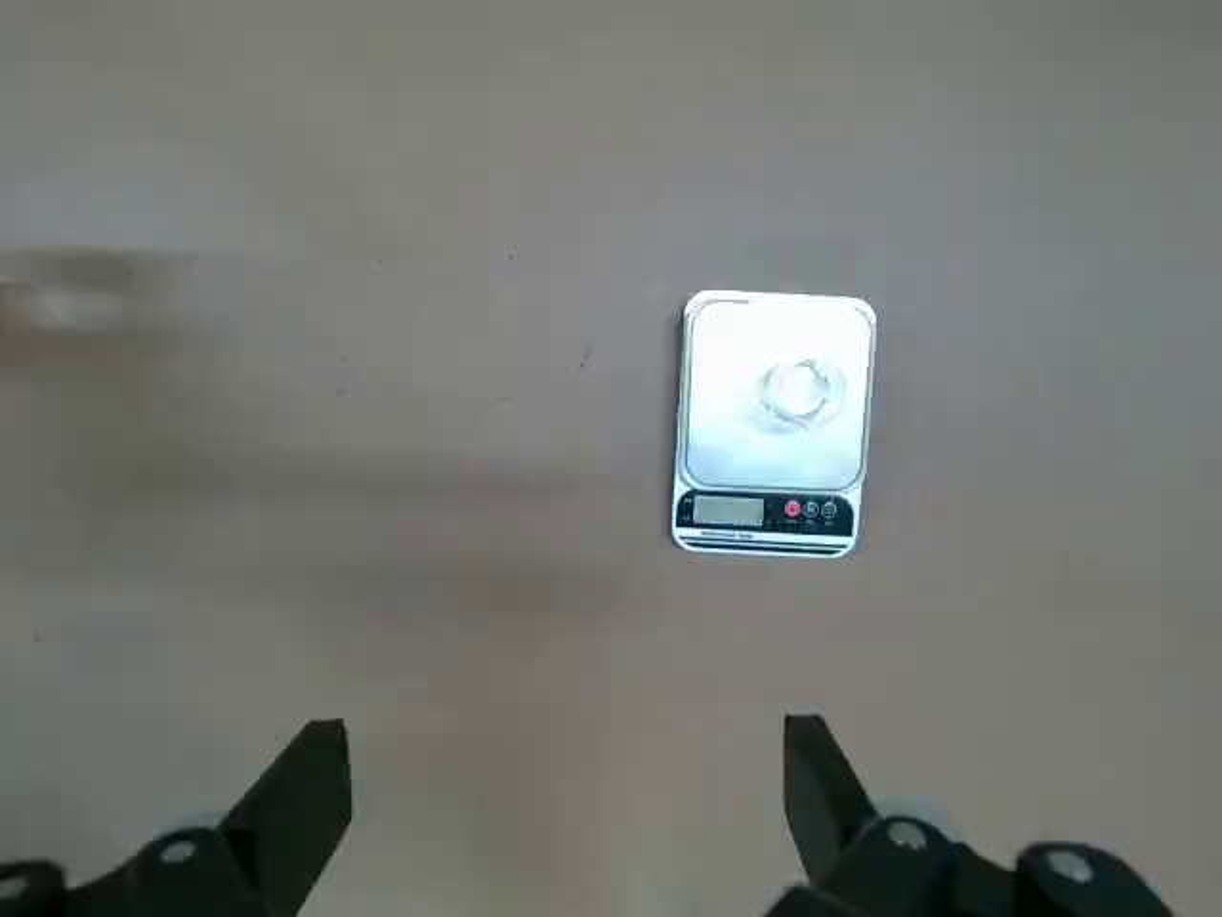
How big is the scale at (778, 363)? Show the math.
True size ~ 20.0 cm
Edges: (765, 553), (781, 295)
Size in pixels = sqrt((781 - 765)**2 + (553 - 295)**2) = 258 px
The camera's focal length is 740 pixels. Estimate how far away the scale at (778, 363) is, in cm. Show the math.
Depth = focal length * true size / size in pixels = 740 * 20.0 / 258 = 57.4 cm
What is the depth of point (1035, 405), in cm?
58.8
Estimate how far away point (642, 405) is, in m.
0.594
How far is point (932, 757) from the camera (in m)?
0.626
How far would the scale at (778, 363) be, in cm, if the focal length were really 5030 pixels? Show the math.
Depth = focal length * true size / size in pixels = 5030 * 20.0 / 258 = 389.9 cm
